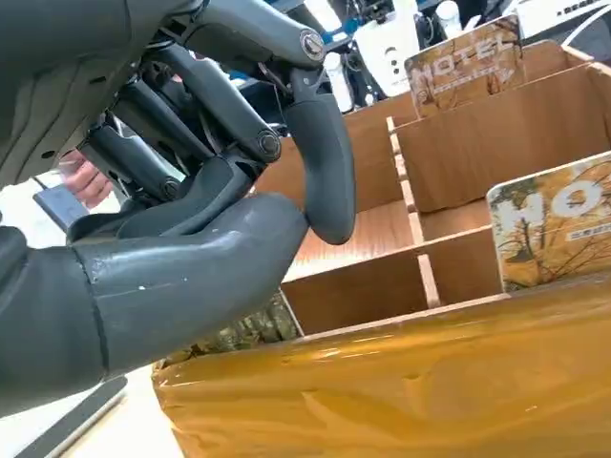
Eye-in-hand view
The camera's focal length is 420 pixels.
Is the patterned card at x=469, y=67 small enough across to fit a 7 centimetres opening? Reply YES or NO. YES
